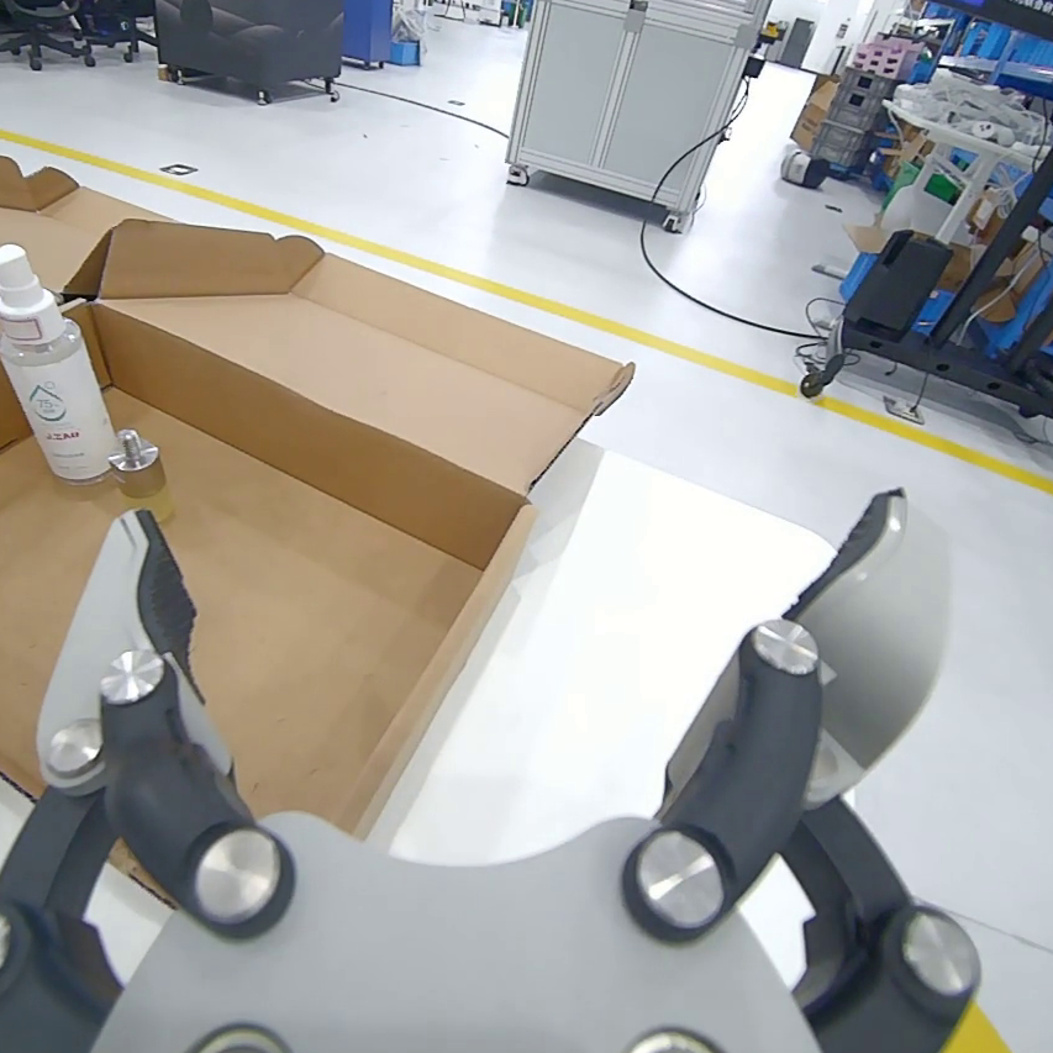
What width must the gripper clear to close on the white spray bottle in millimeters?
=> Around 40 mm across.
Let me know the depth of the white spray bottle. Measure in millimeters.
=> Around 300 mm.
